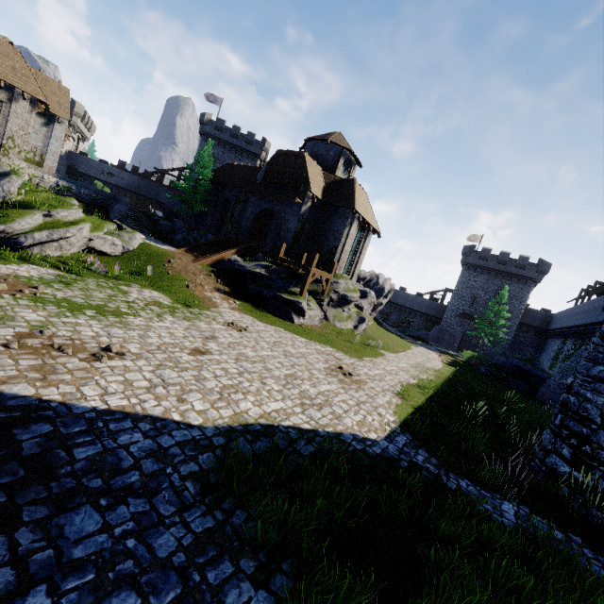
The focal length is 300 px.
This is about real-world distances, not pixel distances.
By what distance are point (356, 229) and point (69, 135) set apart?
102 ft

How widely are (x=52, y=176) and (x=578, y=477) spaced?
41338 mm

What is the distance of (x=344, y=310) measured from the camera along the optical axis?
24641mm

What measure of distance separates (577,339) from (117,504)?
3936cm

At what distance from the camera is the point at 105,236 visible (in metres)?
17.5

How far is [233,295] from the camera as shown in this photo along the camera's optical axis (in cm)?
1981

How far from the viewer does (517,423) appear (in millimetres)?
15227

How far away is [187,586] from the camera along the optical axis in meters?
3.42

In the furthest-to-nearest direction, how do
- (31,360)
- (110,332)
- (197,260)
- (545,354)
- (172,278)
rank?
(545,354), (197,260), (172,278), (110,332), (31,360)

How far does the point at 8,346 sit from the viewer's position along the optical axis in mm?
6051

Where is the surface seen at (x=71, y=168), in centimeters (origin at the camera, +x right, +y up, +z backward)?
(-3615, 2092, -4731)

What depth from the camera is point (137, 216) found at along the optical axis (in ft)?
92.8

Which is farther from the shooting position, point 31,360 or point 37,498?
point 31,360

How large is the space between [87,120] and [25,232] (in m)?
48.1

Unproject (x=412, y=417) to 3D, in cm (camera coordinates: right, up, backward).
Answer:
(394, -410, -1072)

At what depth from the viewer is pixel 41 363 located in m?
5.96

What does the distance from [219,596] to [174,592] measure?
0.51m

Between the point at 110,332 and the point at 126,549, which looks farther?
the point at 110,332

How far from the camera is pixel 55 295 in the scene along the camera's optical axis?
32.6 ft

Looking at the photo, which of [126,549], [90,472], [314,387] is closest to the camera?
[126,549]

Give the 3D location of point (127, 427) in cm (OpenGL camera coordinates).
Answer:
(-297, -213, -515)

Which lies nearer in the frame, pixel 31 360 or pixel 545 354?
pixel 31 360

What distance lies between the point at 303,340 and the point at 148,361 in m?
9.49
